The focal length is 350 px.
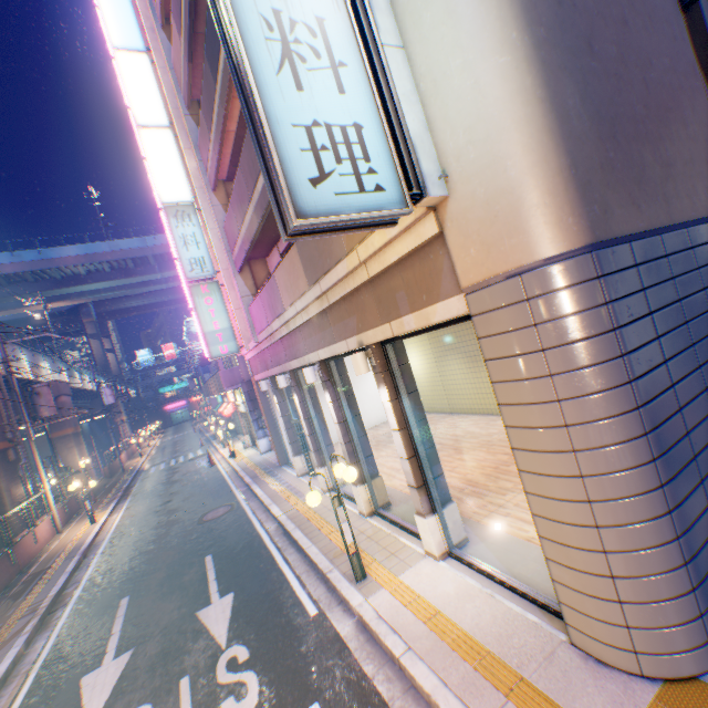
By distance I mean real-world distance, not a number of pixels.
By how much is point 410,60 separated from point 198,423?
70384mm

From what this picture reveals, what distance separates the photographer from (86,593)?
33.7ft

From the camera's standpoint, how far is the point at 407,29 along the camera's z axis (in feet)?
13.0

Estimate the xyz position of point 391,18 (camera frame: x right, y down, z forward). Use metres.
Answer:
(0.42, -3.82, 4.03)

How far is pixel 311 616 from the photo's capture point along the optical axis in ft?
21.3

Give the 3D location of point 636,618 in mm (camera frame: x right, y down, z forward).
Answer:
(2938, 2754, 3680)

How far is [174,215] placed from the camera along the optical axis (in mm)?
15297

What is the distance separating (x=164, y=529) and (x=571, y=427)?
15.2 m

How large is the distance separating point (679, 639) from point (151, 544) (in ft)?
47.0

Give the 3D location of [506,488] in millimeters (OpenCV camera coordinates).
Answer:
(3646, 3221, 8484)

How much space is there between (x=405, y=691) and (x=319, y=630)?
2.03 metres

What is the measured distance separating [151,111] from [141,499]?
64.2ft

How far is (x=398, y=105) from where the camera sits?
395cm

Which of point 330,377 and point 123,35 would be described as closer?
point 330,377

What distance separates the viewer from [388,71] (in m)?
3.94

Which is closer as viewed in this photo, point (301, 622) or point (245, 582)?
point (301, 622)

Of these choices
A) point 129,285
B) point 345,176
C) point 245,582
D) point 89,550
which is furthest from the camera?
point 129,285

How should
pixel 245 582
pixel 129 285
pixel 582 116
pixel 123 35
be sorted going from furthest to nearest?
pixel 129 285
pixel 123 35
pixel 245 582
pixel 582 116

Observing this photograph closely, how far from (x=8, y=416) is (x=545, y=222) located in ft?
86.7

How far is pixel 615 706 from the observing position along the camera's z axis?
11.7 ft

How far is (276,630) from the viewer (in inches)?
253

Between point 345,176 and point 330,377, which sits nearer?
point 345,176

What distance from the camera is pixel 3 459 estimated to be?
57.8ft
